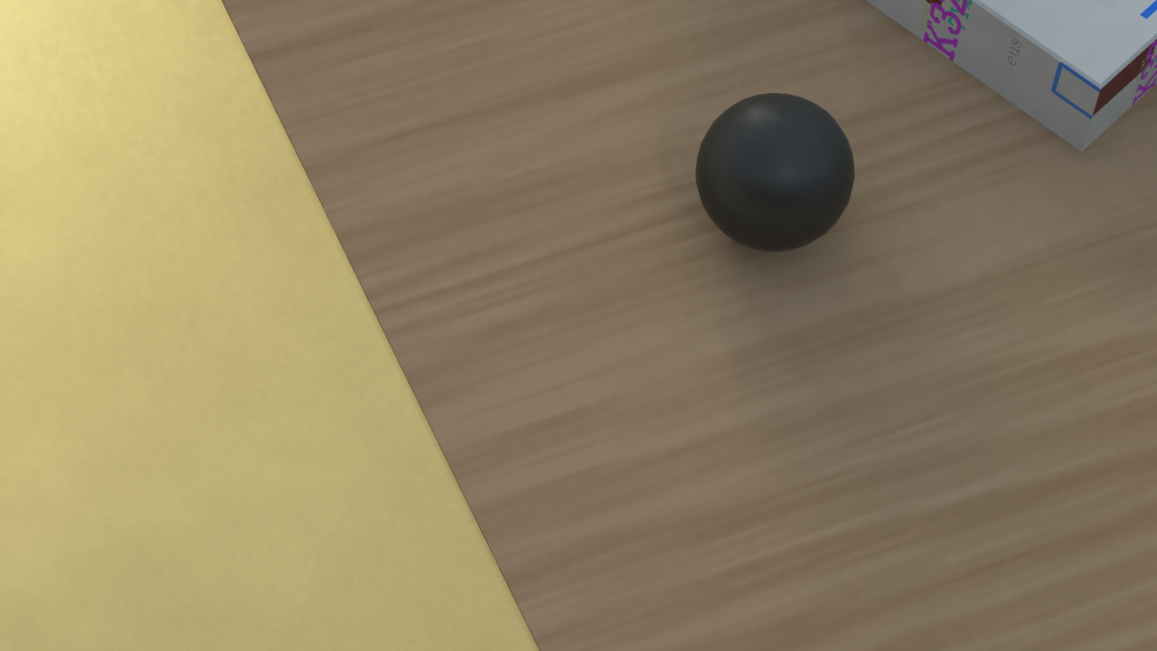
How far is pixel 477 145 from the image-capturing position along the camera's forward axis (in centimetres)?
81.4

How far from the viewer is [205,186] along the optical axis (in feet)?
2.631

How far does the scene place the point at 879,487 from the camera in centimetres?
76.0

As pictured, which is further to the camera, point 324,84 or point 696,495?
point 324,84

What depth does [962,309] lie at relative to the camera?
79.2 cm

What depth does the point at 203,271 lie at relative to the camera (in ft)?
2.580

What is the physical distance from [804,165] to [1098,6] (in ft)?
0.338

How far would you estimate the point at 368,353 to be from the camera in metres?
0.775

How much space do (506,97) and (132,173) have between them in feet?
0.327

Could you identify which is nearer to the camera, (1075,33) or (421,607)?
(421,607)

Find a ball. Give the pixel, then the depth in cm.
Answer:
(775, 172), 76.9 cm

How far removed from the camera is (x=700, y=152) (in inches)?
30.91

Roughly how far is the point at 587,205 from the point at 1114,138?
14.2 centimetres

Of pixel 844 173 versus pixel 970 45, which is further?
pixel 970 45

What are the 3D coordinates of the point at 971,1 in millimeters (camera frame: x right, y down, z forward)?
(102, -84, 818)

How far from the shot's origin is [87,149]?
80.7 cm

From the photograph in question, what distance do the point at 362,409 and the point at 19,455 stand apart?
83 mm

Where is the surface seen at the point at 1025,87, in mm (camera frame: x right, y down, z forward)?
(117, -62, 823)
